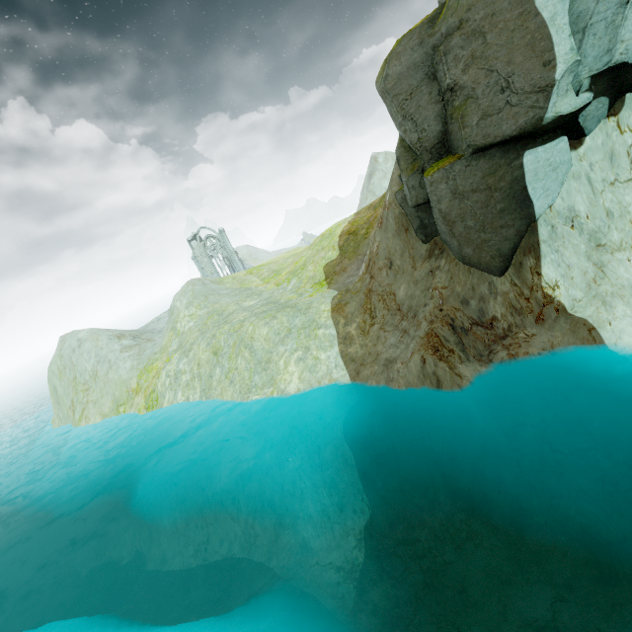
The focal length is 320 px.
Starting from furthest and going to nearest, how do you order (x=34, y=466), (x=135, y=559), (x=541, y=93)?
(x=34, y=466) > (x=135, y=559) > (x=541, y=93)

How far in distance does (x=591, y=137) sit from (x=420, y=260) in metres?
7.88

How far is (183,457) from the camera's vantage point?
21.7 m

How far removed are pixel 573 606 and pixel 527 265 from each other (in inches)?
456

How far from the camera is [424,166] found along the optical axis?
13547mm

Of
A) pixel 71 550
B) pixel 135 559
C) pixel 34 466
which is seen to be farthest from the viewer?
pixel 34 466

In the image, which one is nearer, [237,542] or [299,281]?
[237,542]

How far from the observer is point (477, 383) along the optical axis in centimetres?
1298

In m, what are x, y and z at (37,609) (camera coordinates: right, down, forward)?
(-19.86, 20.92, 22.50)

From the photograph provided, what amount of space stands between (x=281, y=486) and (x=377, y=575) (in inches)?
229

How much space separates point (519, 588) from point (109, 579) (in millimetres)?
26462

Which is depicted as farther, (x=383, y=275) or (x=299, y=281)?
(x=299, y=281)

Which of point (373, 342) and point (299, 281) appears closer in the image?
point (373, 342)

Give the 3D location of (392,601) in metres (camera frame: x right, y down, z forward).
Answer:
(2.87, 10.71, 11.84)

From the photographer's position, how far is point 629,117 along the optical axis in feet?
36.8

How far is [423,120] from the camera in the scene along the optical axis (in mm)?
12930

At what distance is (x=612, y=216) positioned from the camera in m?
11.8

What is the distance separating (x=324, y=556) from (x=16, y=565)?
98.6 ft

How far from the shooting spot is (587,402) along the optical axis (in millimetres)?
11164

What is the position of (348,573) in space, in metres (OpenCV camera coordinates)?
(1.34, 10.73, 13.18)

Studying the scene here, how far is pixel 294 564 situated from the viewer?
551 inches

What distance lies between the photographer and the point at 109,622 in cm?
1362

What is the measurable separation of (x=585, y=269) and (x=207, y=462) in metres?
22.0
